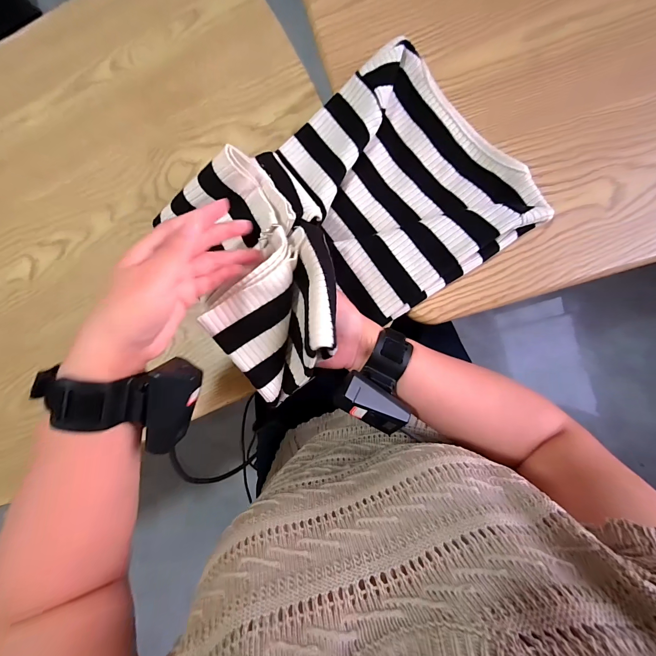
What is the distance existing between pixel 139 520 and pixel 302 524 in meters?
1.106

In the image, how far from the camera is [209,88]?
0.403 m

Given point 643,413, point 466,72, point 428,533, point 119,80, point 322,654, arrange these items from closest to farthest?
point 322,654 → point 428,533 → point 466,72 → point 119,80 → point 643,413

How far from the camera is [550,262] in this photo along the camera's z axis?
0.331 m

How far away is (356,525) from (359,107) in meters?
0.391

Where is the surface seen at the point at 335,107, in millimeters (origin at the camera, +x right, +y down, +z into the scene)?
(8, -242, 350)

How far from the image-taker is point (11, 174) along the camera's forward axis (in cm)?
43.3

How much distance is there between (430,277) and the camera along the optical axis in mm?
322

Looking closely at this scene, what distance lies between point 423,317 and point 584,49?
13.27 inches

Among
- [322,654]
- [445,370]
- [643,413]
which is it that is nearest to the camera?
[322,654]

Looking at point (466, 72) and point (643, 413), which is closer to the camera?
point (466, 72)

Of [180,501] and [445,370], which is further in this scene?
[180,501]

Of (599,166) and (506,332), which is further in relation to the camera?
(506,332)

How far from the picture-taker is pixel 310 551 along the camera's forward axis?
0.678 feet

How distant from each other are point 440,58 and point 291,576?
1.671 ft

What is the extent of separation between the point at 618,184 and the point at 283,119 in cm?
37.4

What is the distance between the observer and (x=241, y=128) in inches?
15.54

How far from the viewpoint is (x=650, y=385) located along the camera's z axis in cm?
100.3

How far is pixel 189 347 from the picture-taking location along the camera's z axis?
1.250 ft

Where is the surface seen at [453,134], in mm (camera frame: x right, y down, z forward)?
(137, -211, 347)

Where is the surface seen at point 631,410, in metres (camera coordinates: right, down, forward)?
(1.009, 0.275, 1.060)

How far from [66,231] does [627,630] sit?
0.603 m

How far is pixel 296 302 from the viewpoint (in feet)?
0.978
